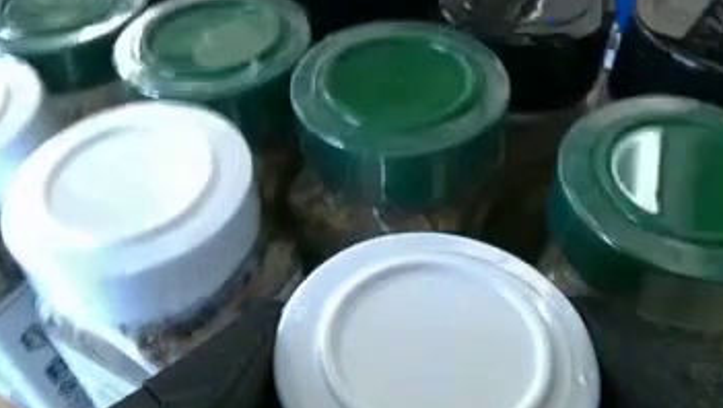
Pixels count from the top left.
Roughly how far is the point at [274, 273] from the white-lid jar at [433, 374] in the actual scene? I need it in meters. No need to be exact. 0.06 meters.
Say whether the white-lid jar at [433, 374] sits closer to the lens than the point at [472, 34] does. Yes.
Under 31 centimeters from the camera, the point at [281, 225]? Yes.
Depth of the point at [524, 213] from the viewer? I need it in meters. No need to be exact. 0.14 meters.
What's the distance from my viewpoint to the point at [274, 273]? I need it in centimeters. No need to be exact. 14 centimeters.
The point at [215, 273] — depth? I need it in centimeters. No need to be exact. 12 centimeters.
